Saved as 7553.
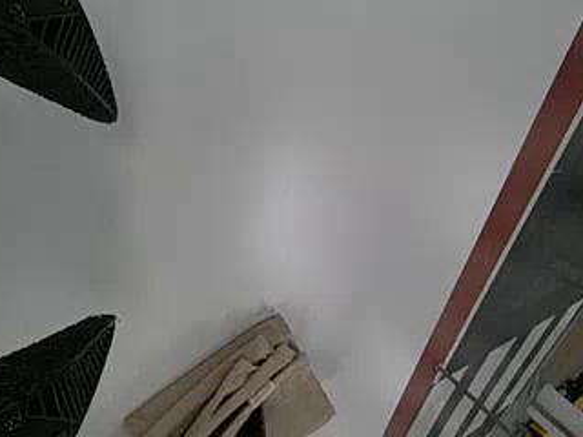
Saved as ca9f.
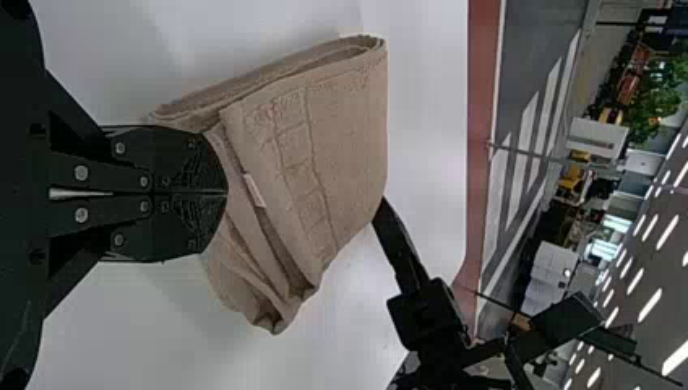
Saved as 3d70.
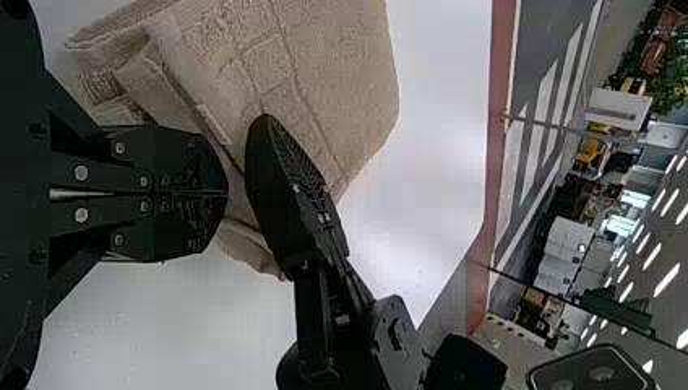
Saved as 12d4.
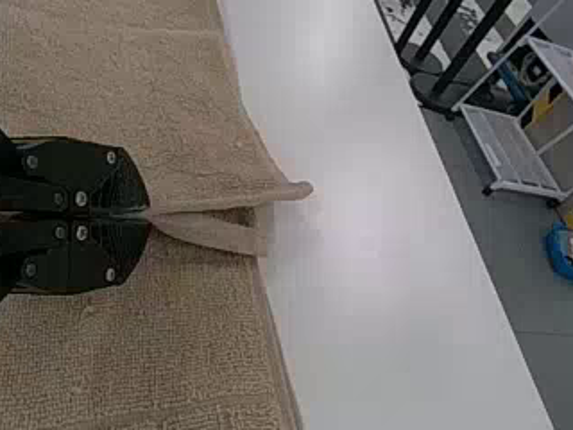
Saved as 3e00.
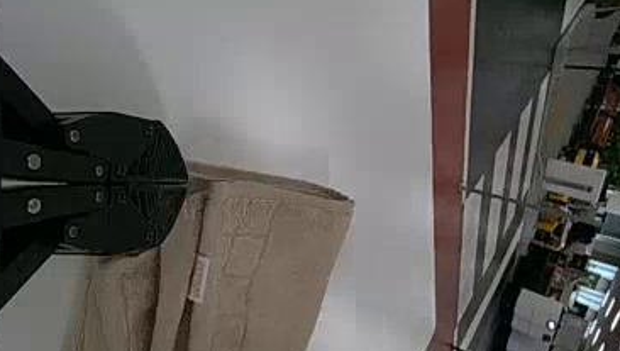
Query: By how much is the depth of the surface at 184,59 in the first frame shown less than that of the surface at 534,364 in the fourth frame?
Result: 108.9 cm.
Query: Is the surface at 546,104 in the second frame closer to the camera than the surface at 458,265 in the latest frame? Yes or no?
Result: No.
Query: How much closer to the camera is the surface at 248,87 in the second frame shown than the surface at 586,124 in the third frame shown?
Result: 694.2 cm.
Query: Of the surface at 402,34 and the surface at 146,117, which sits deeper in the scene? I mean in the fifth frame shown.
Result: The surface at 402,34.
